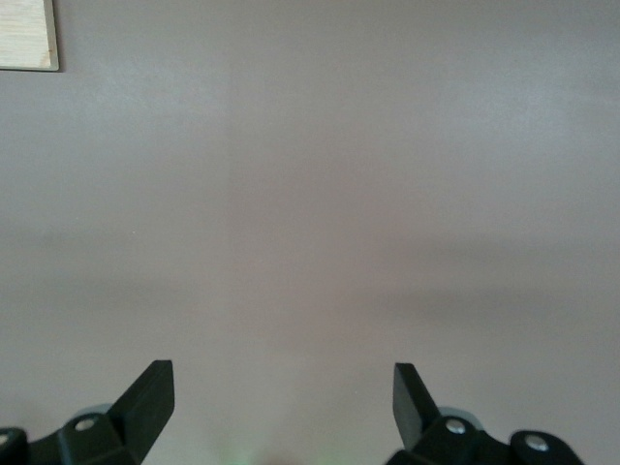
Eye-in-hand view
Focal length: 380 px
The board at <27, 34> sits 0.495 m from the camera.
The point at <227, 174> sits 0.533 m from the camera.
The point at <479, 418> sits 0.613 m from the camera.
